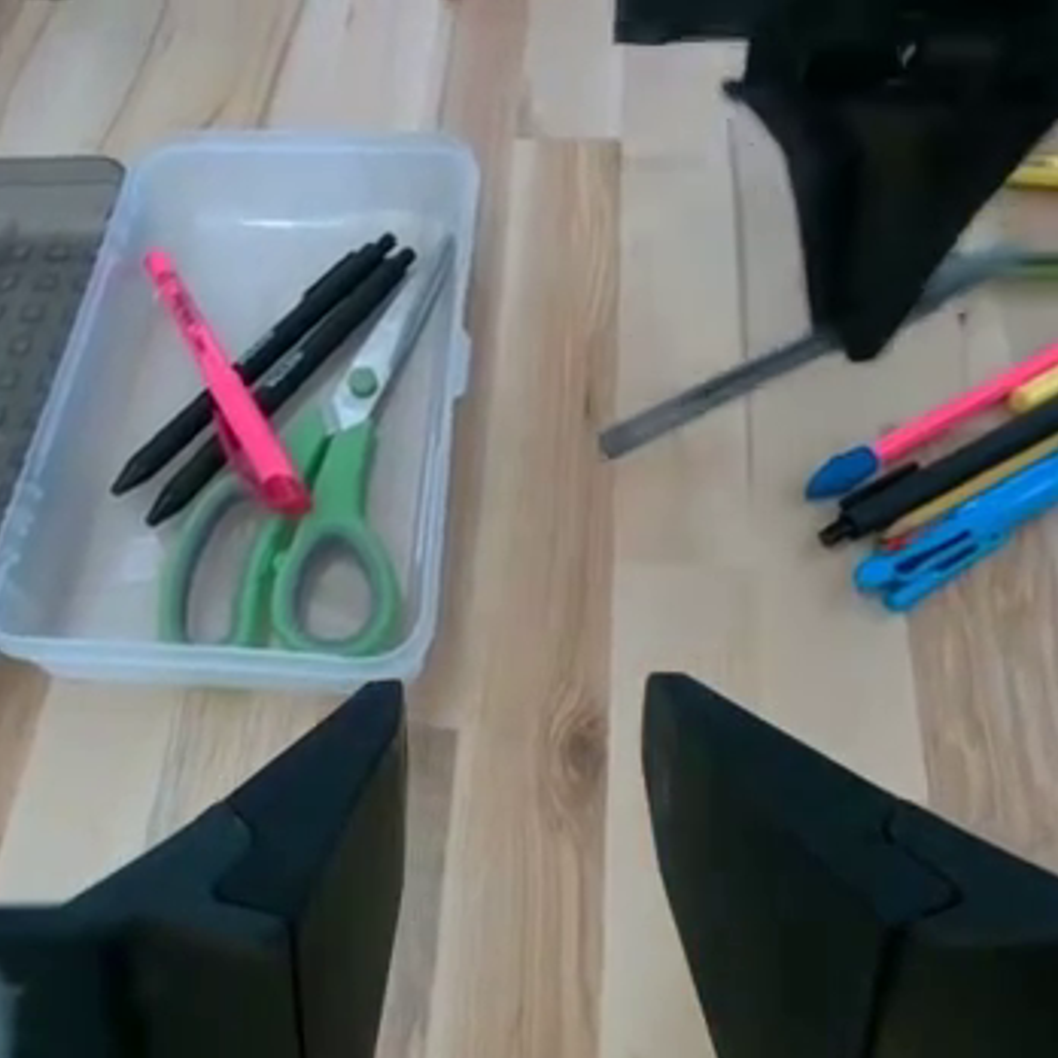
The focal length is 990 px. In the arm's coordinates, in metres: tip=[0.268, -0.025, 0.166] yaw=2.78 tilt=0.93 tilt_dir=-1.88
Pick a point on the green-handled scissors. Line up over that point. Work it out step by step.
Green-handled scissors: at (326, 436)
Going straight down, the gripper lands at: (532, 993)
Gap right in the picture ≈ -0.061 m
Gap up in the picture ≈ 0.174 m
Picture right, in the arm's axes = (cos(yaw), sin(yaw)) = (cos(2.78), sin(2.78)) = (-0.935, 0.354)
Picture up, in the arm's axes = (-sin(yaw), cos(yaw)) = (-0.354, -0.935)
Move = gap right × picture right + gap up × picture up = -0.061 × (-0.935, 0.354) + 0.174 × (-0.354, -0.935) = (-0.005, -0.184) m
New position = tip + move = (0.268, -0.025) + (-0.005, -0.184) = (0.263, -0.209) m
Distance to move = √((-0.005)² + (-0.184)²) = 0.184 m
Already lined up (within 0.02 m)? 0.184 ≥ 0.02, so no
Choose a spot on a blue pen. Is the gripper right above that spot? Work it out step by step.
Blue pen: at (940, 554)
Going straight down, the gripper lands at: (532, 993)
Gap right in the picture ≈ 0.127 m
Gap up in the picture ≈ 0.116 m
Picture right, in the arm's axes = (cos(yaw), sin(yaw)) = (cos(2.78), sin(2.78)) = (-0.935, 0.354)
Picture up, in the arm's axes = (-sin(yaw), cos(yaw)) = (-0.354, -0.935)
Move = gap right × picture right + gap up × picture up = 0.127 × (-0.935, 0.354) + 0.116 × (-0.354, -0.935) = (-0.160, -0.064) m
New position = tip + move = (0.268, -0.025) + (-0.160, -0.064) = (0.108, -0.089) m
Distance to move = √((-0.160)² + (-0.064)²) = 0.172 m
Lined up (within 0.02 m)? 0.172 ≥ 0.02, so no
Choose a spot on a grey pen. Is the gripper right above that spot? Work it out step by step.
Grey pen: at (643, 433)
Going straight down, the gripper lands at: (532, 993)
Gap right in the picture ≈ 0.046 m
Gap up in the picture ≈ 0.176 m
Picture right, in the arm's axes = (cos(yaw), sin(yaw)) = (cos(2.78), sin(2.78)) = (-0.935, 0.354)
Picture up, in the arm's axes = (-sin(yaw), cos(yaw)) = (-0.354, -0.935)
Move = gap right × picture right + gap up × picture up = 0.046 × (-0.935, 0.354) + 0.176 × (-0.354, -0.935) = (-0.105, -0.148) m
New position = tip + move = (0.268, -0.025) + (-0.105, -0.148) = (0.163, -0.173) m
Distance to move = √((-0.105)² + (-0.148)²) = 0.181 m
Lined up (within 0.02 m)? 0.181 ≥ 0.02, so no
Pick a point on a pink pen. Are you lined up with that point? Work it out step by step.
Pink pen: at (259, 457)
Going straight down, the gripper lands at: (532, 993)
Gap right in the picture ≈ -0.080 m
Gap up in the picture ≈ 0.155 m
Picture right, in the arm's axes = (cos(yaw), sin(yaw)) = (cos(2.78), sin(2.78)) = (-0.935, 0.354)
Picture up, in the arm's axes = (-sin(yaw), cos(yaw)) = (-0.354, -0.935)
Move = gap right × picture right + gap up × picture up = -0.080 × (-0.935, 0.354) + 0.155 × (-0.354, -0.935) = (0.020, -0.173) m
New position = tip + move = (0.268, -0.025) + (0.020, -0.173) = (0.288, -0.198) m
Distance to move = √(0.020² + (-0.173)²) = 0.174 m
Lined up (within 0.02 m)? 0.174 ≥ 0.02, so no
